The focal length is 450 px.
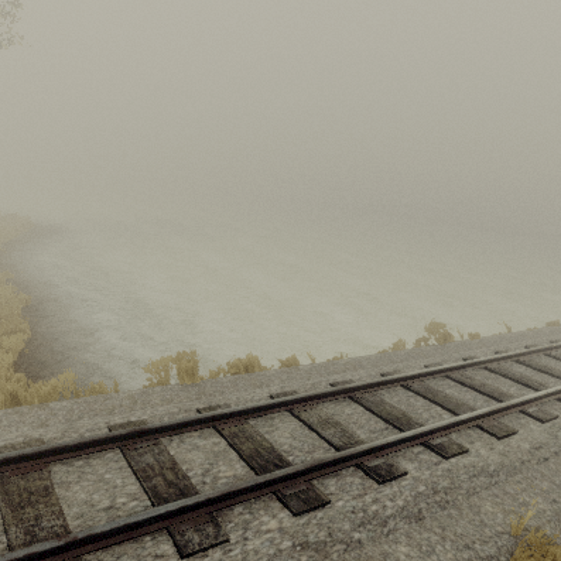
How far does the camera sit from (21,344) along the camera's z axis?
29.9ft

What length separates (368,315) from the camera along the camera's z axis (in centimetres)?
1846

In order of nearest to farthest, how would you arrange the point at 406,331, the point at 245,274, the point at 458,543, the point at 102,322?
the point at 458,543 < the point at 102,322 < the point at 406,331 < the point at 245,274

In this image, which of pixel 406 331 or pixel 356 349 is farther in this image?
pixel 406 331

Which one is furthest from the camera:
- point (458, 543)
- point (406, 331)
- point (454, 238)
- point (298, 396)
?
point (454, 238)

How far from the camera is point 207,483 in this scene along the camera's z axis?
5285mm

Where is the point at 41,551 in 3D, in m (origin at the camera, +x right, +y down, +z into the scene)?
(-2.14, 2.44, 3.69)

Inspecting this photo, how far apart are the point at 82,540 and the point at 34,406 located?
11.0 feet

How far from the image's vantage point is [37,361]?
9.26 meters

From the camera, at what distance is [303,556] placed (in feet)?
15.0

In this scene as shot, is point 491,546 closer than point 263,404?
Yes

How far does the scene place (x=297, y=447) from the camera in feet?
21.0

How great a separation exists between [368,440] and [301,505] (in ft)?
6.81

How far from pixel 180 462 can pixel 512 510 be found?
437 centimetres

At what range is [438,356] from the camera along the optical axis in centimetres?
1141

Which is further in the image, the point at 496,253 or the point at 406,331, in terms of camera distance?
the point at 496,253

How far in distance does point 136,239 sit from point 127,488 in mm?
23422

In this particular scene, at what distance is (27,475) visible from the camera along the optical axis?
4.79m

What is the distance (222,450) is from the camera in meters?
6.02

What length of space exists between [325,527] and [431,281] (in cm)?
2506
